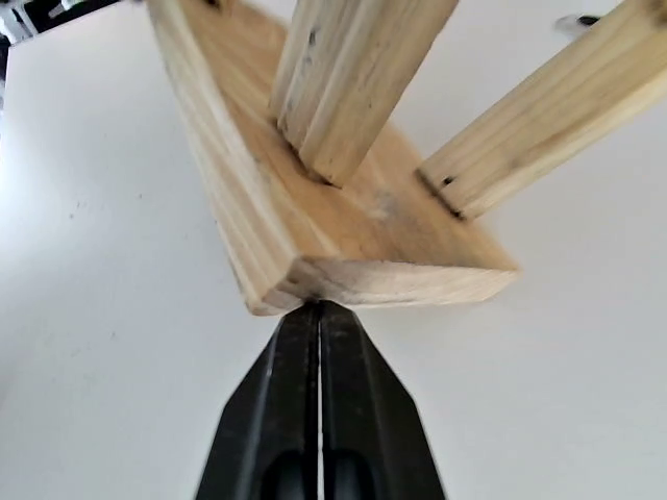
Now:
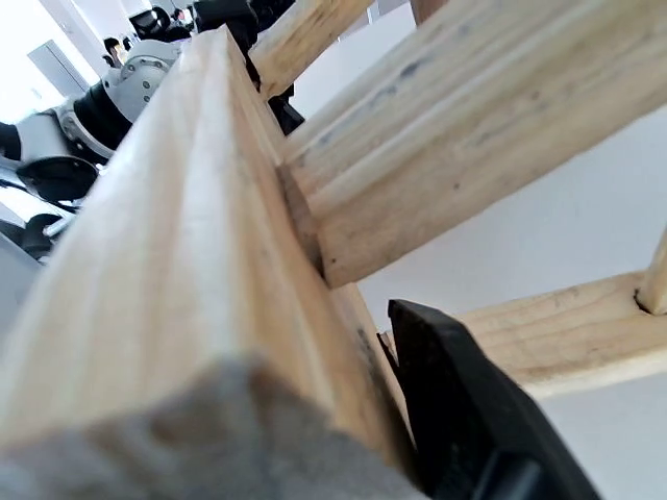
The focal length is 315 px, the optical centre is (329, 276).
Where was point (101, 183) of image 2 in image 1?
moved
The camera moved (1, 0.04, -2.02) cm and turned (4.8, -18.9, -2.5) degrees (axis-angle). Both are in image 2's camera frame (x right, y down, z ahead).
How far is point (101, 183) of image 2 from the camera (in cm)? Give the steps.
In image 1: it moved, so can't triangulate
Depth by eye ~ 7.3 cm
